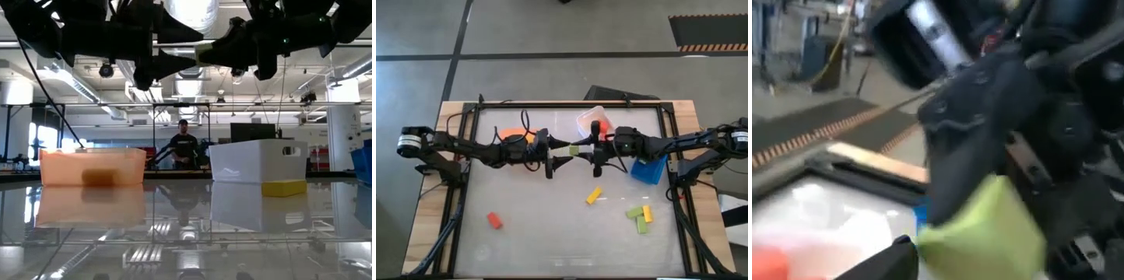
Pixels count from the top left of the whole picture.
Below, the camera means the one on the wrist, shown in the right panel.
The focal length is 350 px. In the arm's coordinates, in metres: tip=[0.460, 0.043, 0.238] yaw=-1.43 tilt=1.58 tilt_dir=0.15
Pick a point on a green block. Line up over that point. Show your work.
Green block: at (979, 245)
Where the gripper would land: (1013, 258)
Error right in the image ~ -0.011 m
Error up in the image ~ -0.001 m
Image right, in the arm's axes = (cos(yaw), sin(yaw)) = (cos(-1.43), sin(-1.43)) = (0.140, -0.990)
Image up, in the arm's axes = (-sin(yaw), cos(yaw)) = (0.990, 0.140)
Move = error right * image right + error up * image up = -0.011 * (0.140, -0.990) + (-0.001) * (0.990, 0.140) = (-0.003, 0.011) m
Target = tip + move = (0.460, 0.043) + (-0.003, 0.011) = (0.457, 0.054) m
Length of the move = sqrt((-0.003)**2 + 0.011**2) = 0.011 m
Already lined up (within 0.02 m)? 0.011 < 0.02, so yes
